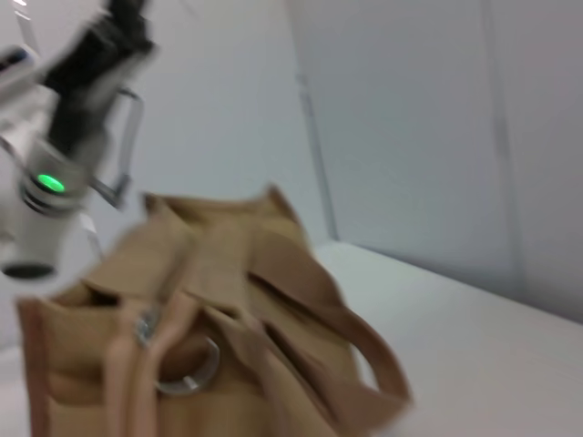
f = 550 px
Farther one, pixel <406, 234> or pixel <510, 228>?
That would be pixel <406, 234>.

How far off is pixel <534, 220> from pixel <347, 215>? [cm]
approx 41.5 cm

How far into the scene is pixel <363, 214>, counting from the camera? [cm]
It's about 99.7 cm away.

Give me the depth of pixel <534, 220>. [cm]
Roughly 68.1 cm from the viewpoint.

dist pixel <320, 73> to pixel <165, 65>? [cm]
Around 26.1 cm.

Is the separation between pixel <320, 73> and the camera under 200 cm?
Yep

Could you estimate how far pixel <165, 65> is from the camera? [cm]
About 88.8 cm.

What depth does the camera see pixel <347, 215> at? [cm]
104.6 cm, roughly.

